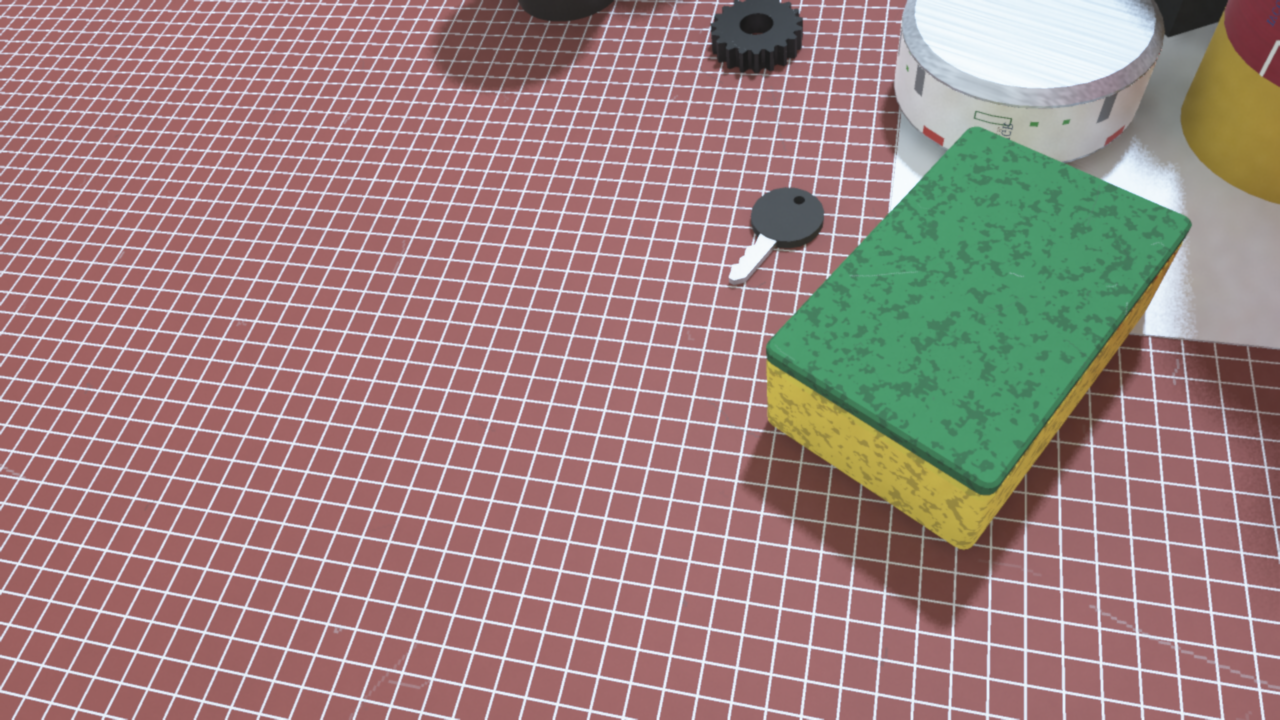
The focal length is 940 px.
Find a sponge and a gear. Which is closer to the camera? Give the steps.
Sponge: pixel (968, 328), depth: about 24.6 cm
Gear: pixel (759, 47), depth: about 36.7 cm
Comparison: 24.6 < 36.7
Answer: sponge
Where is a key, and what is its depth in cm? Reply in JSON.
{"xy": [779, 227], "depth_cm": 32.2}
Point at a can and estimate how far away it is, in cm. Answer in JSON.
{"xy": [1027, 70], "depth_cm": 30.4}
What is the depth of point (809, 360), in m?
0.246
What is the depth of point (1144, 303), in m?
0.268
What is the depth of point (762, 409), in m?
0.287
